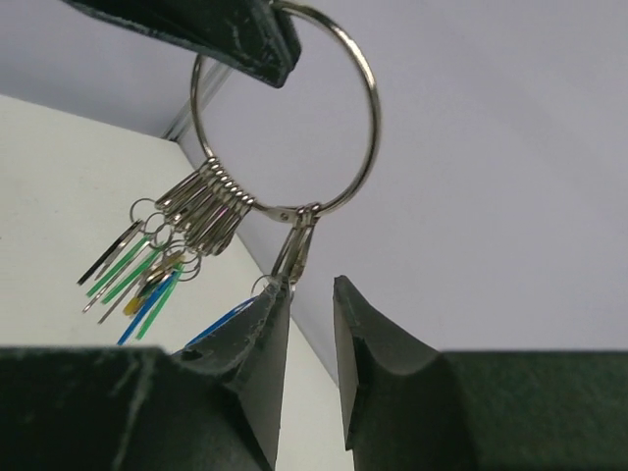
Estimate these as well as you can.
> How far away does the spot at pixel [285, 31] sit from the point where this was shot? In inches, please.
5.2in.
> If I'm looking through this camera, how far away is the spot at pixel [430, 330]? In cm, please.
64.8cm.
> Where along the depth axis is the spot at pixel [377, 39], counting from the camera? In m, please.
0.696m.
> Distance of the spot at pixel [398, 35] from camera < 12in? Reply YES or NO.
NO.
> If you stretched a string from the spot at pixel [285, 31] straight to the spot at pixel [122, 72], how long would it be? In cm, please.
75.7cm.
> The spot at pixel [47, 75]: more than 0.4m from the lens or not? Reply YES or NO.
YES.
